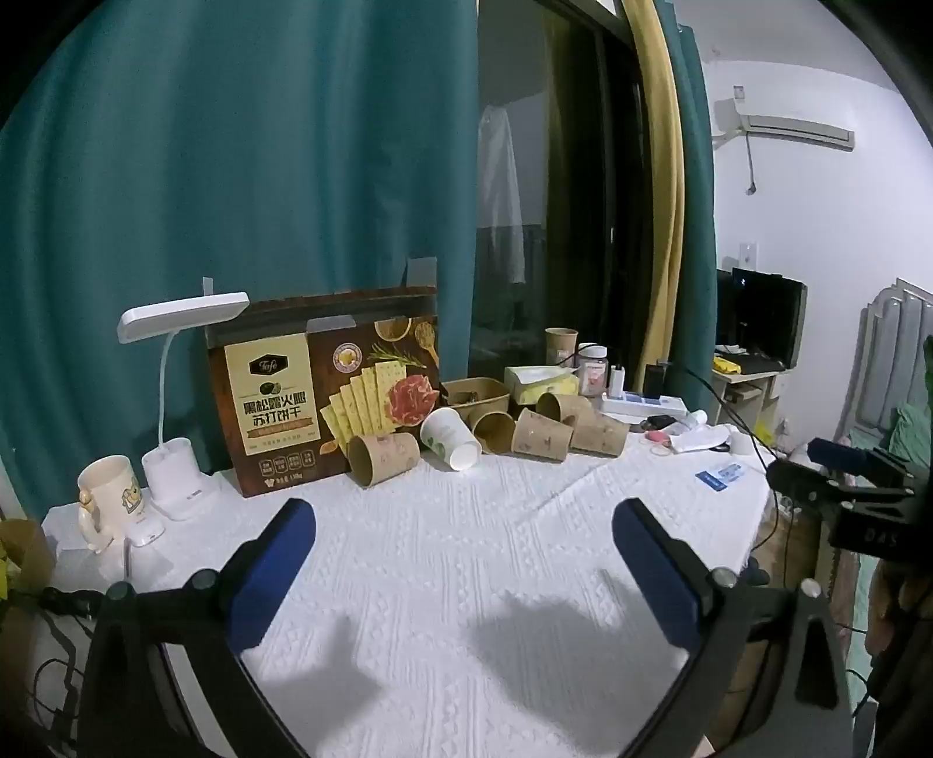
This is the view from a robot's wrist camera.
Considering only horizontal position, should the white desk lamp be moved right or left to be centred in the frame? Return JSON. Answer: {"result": "right"}
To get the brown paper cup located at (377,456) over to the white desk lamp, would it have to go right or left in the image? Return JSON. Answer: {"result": "left"}
